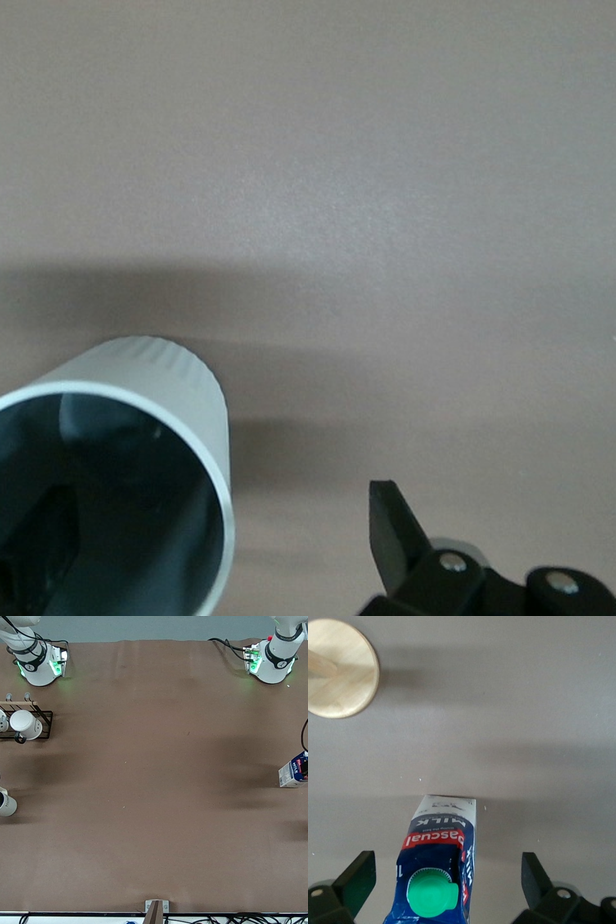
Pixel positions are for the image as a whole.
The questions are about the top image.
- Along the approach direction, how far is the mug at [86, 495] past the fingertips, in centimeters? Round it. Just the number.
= 4
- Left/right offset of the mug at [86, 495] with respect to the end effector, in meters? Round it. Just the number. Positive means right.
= -0.06
